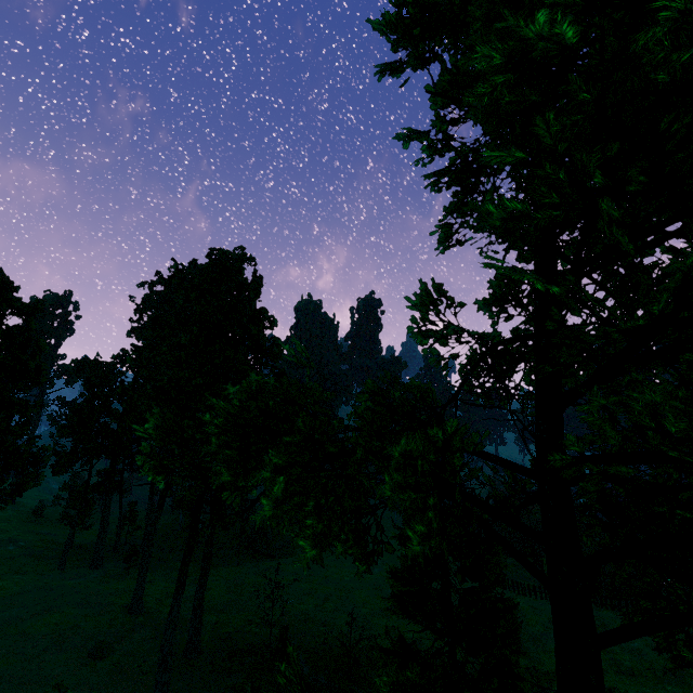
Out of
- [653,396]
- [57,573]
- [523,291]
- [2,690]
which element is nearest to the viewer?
[653,396]

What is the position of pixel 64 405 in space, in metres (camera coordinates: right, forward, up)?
(-58.31, 71.62, -12.20)

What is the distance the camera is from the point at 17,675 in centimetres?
2378

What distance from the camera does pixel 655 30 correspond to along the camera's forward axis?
1.02m

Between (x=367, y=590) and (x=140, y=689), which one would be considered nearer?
(x=140, y=689)

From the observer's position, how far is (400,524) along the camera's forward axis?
239ft

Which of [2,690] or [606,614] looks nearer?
[2,690]

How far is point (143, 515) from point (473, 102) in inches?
3420

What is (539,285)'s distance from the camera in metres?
1.62

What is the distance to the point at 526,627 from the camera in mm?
31734

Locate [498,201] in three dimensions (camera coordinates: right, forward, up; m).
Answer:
(0.90, 2.06, 0.86)

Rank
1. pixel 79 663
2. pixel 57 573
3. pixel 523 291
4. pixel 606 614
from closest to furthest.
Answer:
pixel 523 291 < pixel 79 663 < pixel 606 614 < pixel 57 573

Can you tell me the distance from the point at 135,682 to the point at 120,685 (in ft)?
3.04

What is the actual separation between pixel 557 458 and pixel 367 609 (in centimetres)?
4388

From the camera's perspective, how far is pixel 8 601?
106 ft

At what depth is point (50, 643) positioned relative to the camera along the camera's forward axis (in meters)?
27.3

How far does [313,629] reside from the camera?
1275 inches

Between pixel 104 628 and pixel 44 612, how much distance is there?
6.11 meters

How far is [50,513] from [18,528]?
1239 cm

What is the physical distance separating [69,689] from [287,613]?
17922 millimetres

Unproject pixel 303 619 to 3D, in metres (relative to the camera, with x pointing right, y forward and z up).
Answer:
(-4.21, 34.09, -26.90)

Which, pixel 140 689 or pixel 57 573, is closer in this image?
pixel 140 689

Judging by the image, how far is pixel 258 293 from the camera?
26906 mm
